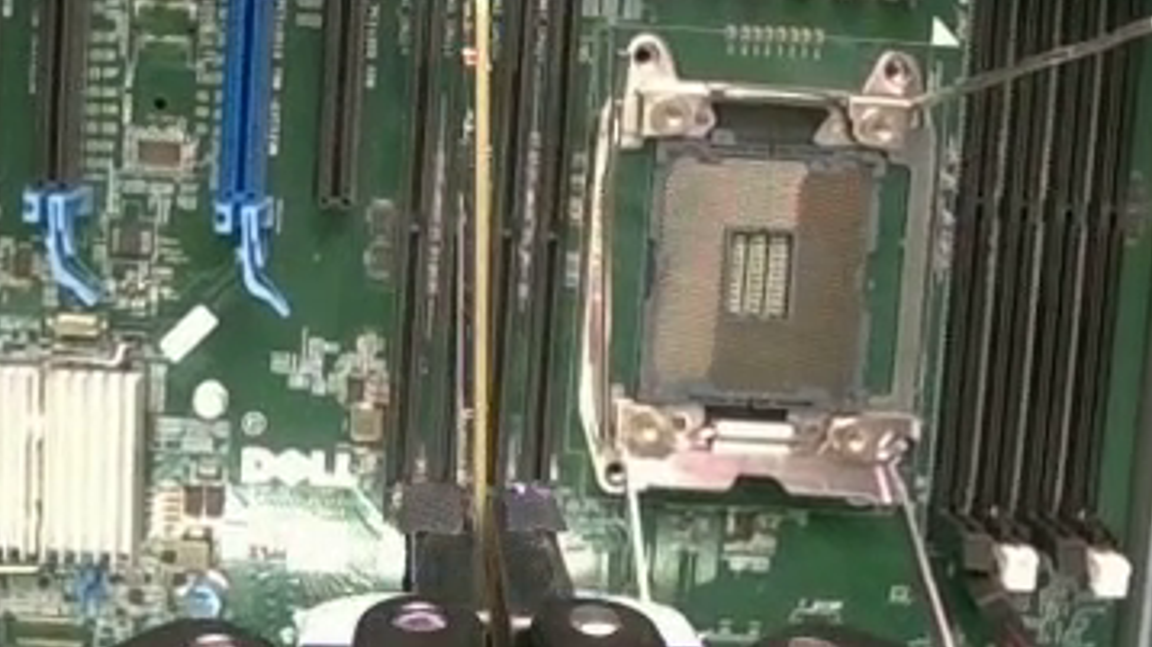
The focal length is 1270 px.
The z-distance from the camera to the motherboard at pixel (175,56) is 28 centimeters.
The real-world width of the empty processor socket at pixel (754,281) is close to 5 centimeters.
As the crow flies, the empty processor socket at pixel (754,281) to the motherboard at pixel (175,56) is 14 centimeters.
